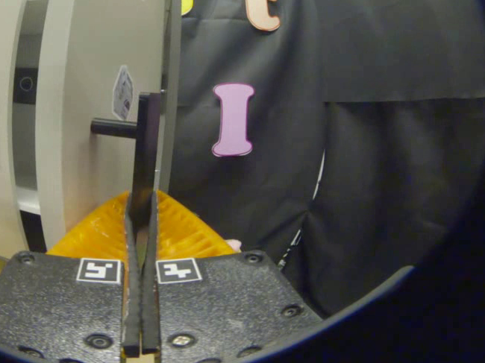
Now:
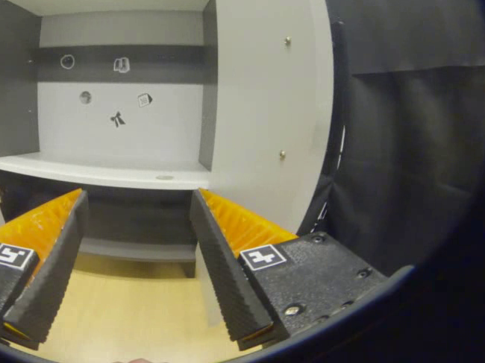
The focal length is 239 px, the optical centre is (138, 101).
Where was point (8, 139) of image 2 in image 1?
out of view
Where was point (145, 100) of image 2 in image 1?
hidden
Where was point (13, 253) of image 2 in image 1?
on the gripper
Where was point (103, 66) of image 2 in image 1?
hidden
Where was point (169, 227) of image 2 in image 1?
hidden
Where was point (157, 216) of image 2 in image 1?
hidden
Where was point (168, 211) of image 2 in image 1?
hidden
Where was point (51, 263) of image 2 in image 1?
on the gripper
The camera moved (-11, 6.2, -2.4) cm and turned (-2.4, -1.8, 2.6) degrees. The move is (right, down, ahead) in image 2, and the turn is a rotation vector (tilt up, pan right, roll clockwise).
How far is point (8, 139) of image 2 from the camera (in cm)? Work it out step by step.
Match in image 1: out of view, so can't triangulate
Depth ~ 55.2 cm
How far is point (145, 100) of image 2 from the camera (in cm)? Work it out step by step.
Match in image 1: hidden, so can't triangulate
Depth ~ 68.1 cm
